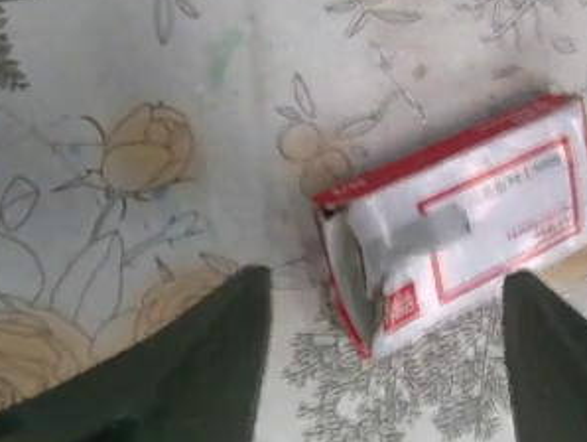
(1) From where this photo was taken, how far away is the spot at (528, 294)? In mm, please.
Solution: 126 millimeters.
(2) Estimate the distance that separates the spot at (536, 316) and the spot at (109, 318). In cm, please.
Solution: 8.7 centimeters.
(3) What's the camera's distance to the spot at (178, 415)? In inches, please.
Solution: 3.8 inches.
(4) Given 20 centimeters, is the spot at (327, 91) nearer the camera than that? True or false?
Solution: True.
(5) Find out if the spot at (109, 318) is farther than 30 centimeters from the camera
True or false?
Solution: False.
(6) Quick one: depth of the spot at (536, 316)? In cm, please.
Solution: 11.5 centimeters.
